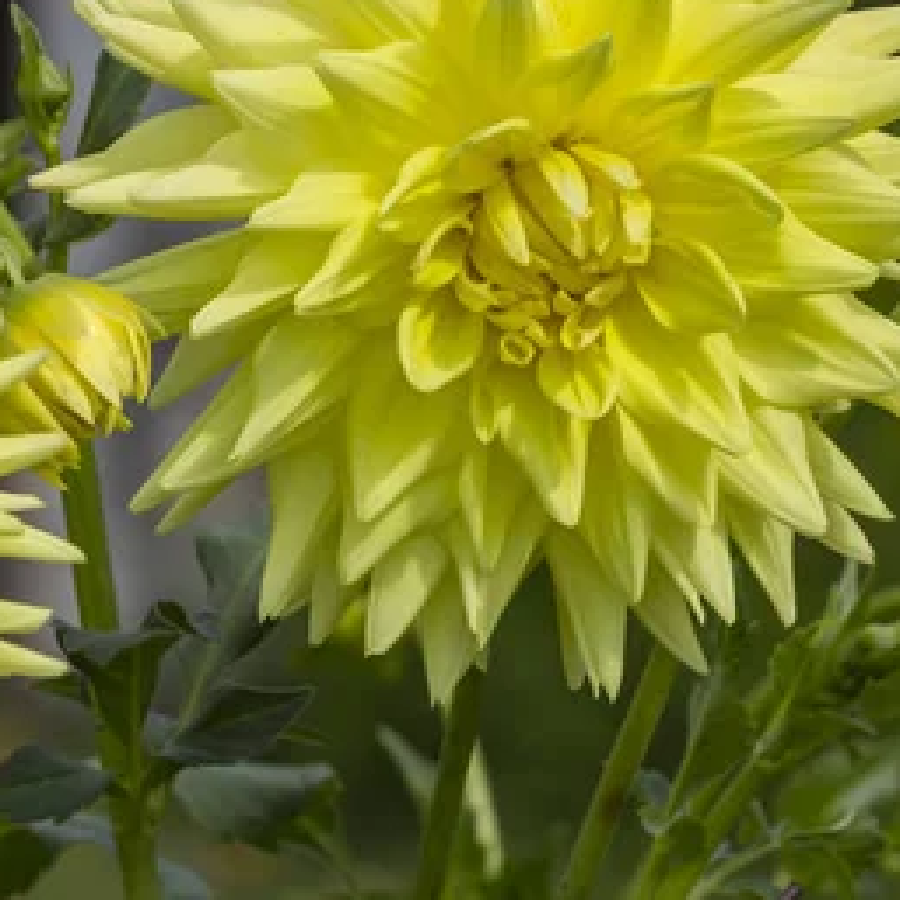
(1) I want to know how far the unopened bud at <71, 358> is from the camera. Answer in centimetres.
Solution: 63.1 cm.
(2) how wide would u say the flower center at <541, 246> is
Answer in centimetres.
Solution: 3.7 cm.
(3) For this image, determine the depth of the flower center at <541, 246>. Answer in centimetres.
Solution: 64.8 cm.
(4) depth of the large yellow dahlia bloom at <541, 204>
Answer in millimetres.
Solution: 648 mm.
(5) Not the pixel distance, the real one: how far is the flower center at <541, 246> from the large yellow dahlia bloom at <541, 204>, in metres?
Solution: 0.006 m.
